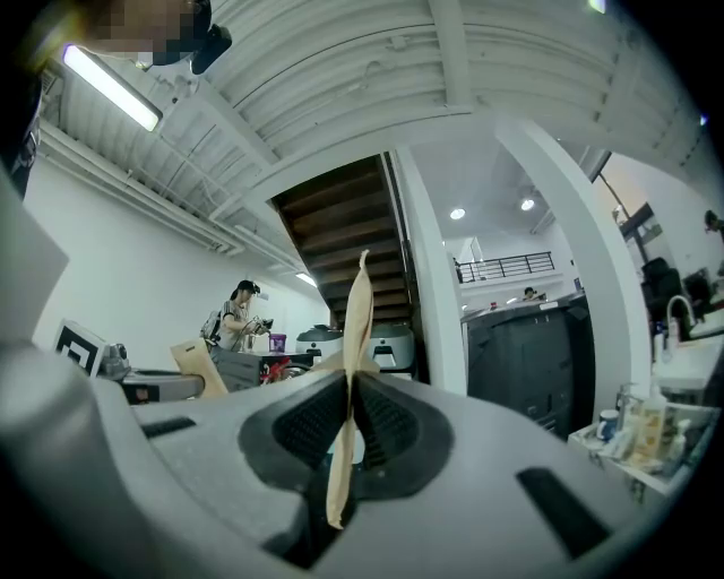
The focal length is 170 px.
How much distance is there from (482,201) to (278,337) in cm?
627.3

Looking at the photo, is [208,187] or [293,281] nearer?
[208,187]

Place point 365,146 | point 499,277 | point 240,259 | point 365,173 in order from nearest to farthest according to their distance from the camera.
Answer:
1. point 365,146
2. point 365,173
3. point 240,259
4. point 499,277

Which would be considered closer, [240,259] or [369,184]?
[369,184]

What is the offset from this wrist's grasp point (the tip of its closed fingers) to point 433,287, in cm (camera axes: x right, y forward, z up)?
(38.0, 64.8, 5.9)

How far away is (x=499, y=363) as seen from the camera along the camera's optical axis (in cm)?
62.3

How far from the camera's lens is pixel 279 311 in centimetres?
325.6

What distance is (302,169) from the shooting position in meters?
1.272

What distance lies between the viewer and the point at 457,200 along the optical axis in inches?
171.58

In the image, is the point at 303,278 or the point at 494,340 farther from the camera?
the point at 303,278

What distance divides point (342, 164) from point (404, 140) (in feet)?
1.780

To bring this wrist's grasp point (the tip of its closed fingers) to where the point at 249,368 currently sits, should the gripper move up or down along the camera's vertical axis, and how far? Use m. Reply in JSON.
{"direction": "down", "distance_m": 0.441}

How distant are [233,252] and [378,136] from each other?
95.52 inches

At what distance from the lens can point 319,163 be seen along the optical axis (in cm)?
123.7

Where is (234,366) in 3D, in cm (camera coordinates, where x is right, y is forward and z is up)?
(-81.4, 97.1, -53.4)

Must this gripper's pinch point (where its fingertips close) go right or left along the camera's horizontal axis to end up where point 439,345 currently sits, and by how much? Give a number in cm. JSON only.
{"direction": "right", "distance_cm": 41.6}

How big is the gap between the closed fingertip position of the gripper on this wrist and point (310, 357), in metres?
1.473

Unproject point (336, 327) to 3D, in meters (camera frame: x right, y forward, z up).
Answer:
(-0.297, 2.860, -0.655)

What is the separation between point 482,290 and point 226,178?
23.072ft

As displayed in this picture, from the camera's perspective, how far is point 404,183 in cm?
117.3

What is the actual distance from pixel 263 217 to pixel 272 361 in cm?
166.3

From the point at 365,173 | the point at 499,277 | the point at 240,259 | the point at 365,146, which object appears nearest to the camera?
the point at 365,146

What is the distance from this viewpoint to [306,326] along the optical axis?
3.843 metres

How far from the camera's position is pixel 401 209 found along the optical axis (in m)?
1.953

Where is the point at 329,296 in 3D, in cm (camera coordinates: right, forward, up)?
(-36.0, 251.6, -11.7)

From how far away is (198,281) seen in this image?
1.933 metres

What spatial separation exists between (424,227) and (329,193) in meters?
1.168
